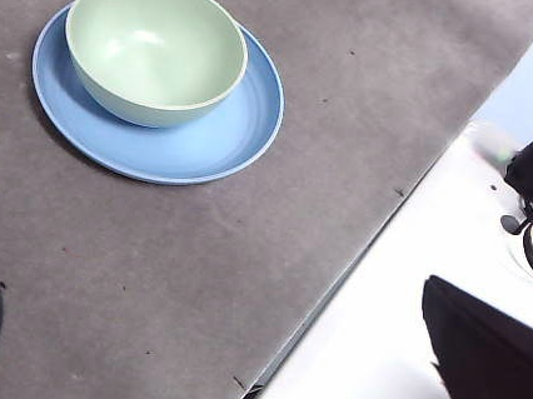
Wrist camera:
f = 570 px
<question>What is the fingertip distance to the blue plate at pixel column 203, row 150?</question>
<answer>12.9 inches</answer>
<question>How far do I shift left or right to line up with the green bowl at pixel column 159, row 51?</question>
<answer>left 1.9 inches</answer>
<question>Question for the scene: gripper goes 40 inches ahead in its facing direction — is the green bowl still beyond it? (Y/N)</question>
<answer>N</answer>
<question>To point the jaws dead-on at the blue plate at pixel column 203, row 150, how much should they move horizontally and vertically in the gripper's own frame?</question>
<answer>left 0.4 inches, then down 3.2 inches</answer>
